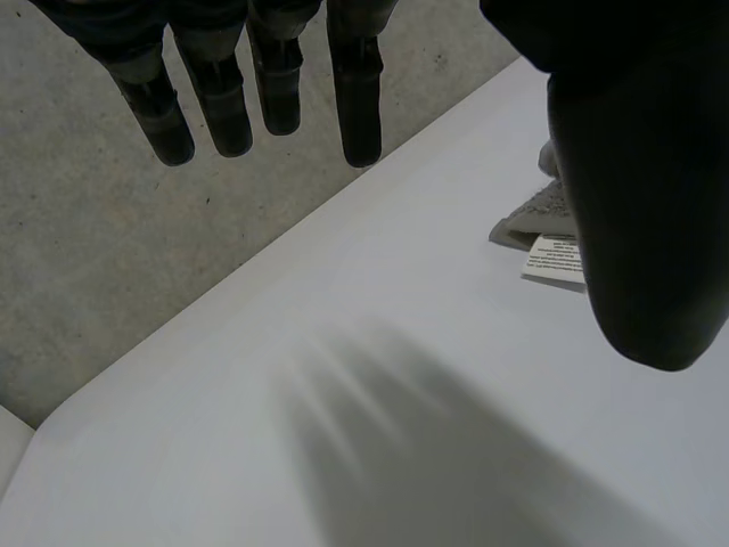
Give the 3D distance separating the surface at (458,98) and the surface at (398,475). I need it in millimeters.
Approx. 642 millimeters
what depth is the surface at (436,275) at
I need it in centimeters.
Approx. 37.0 centimeters
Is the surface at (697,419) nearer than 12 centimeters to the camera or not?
Nope
